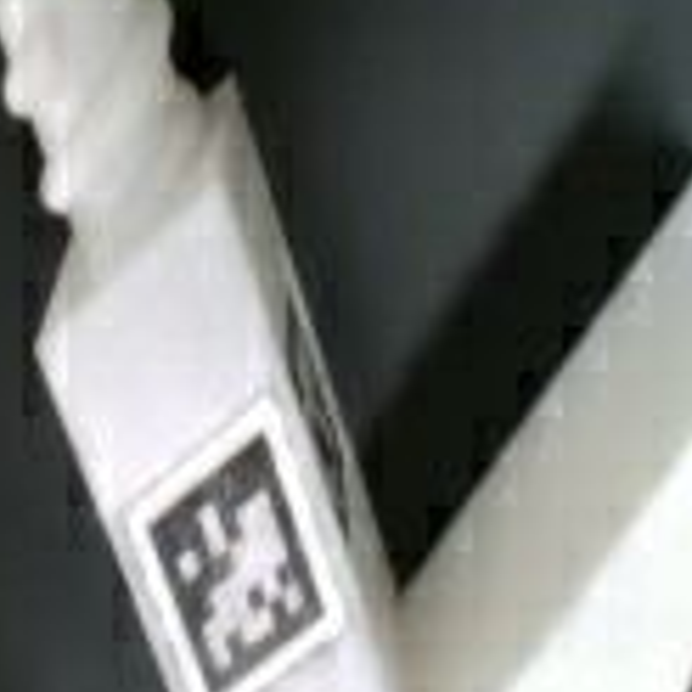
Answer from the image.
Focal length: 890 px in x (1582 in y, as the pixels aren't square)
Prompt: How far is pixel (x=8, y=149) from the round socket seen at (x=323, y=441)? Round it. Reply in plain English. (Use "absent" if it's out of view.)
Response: absent

